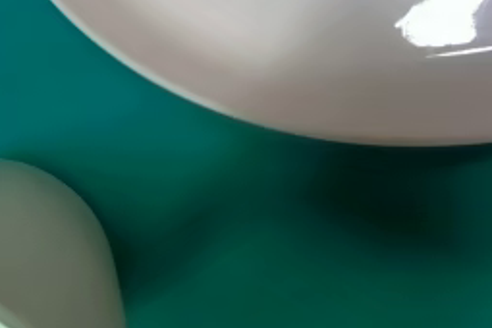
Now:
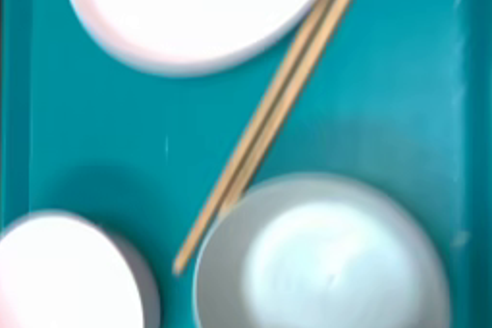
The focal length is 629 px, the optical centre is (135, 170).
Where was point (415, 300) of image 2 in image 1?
out of view
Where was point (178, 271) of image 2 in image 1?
out of view
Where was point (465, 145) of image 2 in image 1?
out of view
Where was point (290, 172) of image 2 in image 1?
out of view
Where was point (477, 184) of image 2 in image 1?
out of view
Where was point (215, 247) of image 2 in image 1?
out of view
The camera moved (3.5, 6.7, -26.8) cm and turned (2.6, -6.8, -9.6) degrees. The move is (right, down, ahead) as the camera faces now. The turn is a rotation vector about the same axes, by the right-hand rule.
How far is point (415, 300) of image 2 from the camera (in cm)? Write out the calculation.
Same point in image 1: out of view, so can't triangulate
Estimated depth ~ 31.5 cm
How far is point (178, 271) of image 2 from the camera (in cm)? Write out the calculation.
Same point in image 1: out of view, so can't triangulate
Estimated depth ~ 38.2 cm
